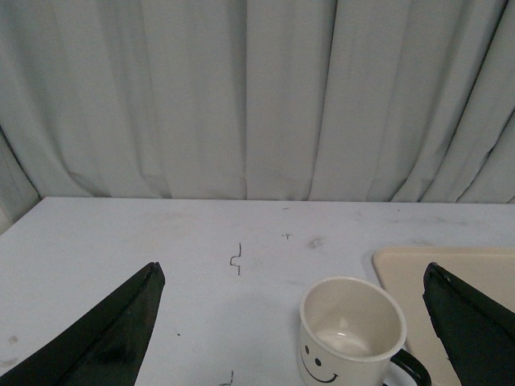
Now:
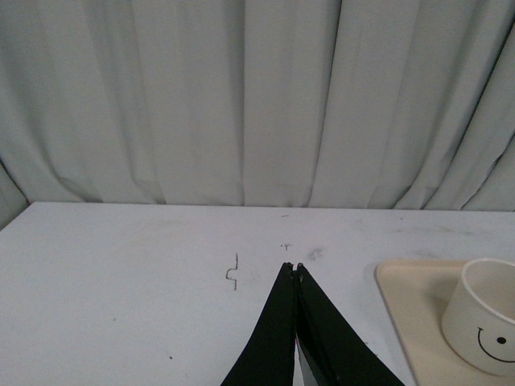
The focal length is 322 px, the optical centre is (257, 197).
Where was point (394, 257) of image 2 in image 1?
[391, 246]
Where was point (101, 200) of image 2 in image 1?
[110, 195]
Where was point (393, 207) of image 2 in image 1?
[390, 200]
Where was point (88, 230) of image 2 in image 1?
[97, 222]
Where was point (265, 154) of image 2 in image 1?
[267, 148]
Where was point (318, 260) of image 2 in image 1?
[318, 248]
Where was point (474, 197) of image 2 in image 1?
[468, 189]
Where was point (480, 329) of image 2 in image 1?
hidden
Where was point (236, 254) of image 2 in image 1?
[239, 243]
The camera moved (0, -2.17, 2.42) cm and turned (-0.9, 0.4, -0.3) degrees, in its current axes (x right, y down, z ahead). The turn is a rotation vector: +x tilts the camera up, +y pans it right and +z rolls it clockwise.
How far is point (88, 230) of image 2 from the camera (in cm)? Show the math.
Match in image 1: (97, 222)
Lens distortion: small
Without the rotation = (97, 222) rotated by (0.9, -0.4, 0.3) degrees = (94, 216)
Shift in y = 216 − 230 = -14 px
Pixels from centre = 216 − 197 = 19 px
Depth = (focal length × move down − pixels from centre × move ahead) / shift = (322 × (-2.17) − 19 × 2.42) / (-14) = (-698.74 − 45.98) / (-14) = -744.72 / (-14) = 53.2 cm
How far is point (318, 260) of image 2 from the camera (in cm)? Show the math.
Match in image 1: (318, 248)
Lens distortion: small
Without the rotation = (318, 248) rotated by (0.9, -0.4, 0.3) degrees = (315, 243)
Shift in y = 243 − 260 = -17 px
Pixels from centre = 243 − 197 = 46 px
Depth = (focal length × move down − pixels from centre × move ahead) / shift = (322 × (-2.17) − 46 × 2.42) / (-17) = (-698.74 − 111.32) / (-17) = -810.06 / (-17) = 47.7 cm
